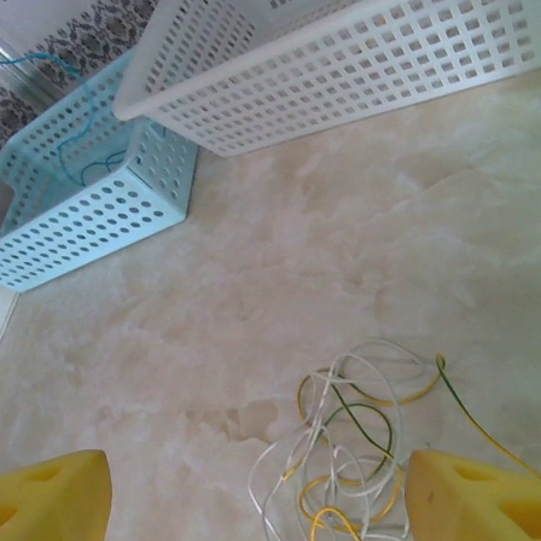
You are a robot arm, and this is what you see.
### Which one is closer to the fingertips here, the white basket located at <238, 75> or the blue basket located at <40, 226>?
the white basket

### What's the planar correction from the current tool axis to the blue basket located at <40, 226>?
20.2 cm to the left / 6.3 cm down

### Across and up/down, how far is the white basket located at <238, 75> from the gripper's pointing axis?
1.1 cm to the left / 6.7 cm up

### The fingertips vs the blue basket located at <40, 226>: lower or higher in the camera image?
lower

